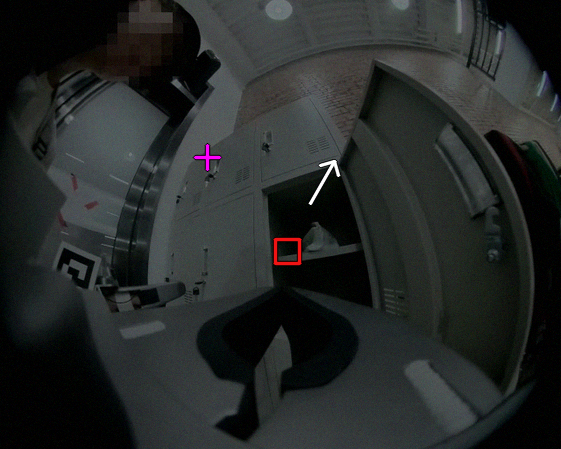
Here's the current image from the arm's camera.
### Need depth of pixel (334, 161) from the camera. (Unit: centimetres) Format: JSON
{"estimate_cm": 33.3}

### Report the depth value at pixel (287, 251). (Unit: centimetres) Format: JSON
{"estimate_cm": 48.7}

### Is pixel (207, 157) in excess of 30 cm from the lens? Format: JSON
{"estimate": true}

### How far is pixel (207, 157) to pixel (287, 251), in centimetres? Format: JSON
{"estimate_cm": 69.7}

